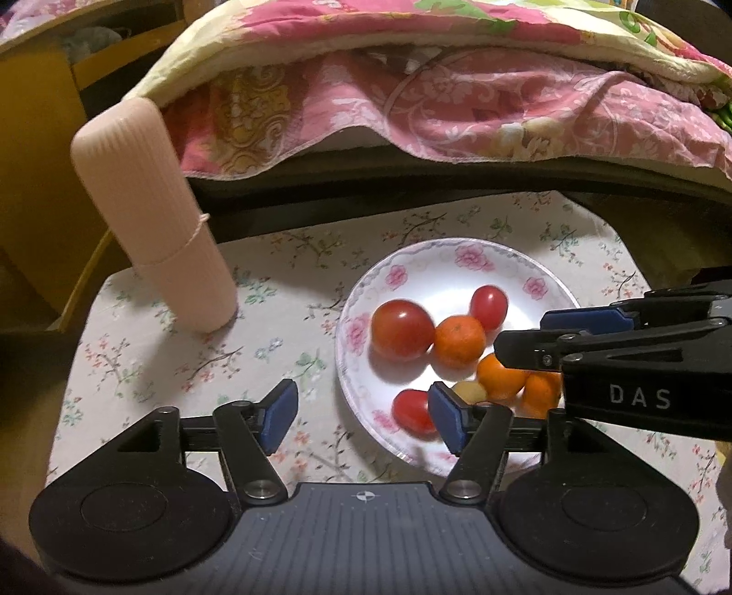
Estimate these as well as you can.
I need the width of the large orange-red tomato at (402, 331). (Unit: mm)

approx. 41 millimeters

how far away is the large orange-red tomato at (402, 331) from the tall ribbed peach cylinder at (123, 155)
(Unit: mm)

approx. 192 millimeters

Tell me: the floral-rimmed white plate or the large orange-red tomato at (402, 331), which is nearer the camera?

the large orange-red tomato

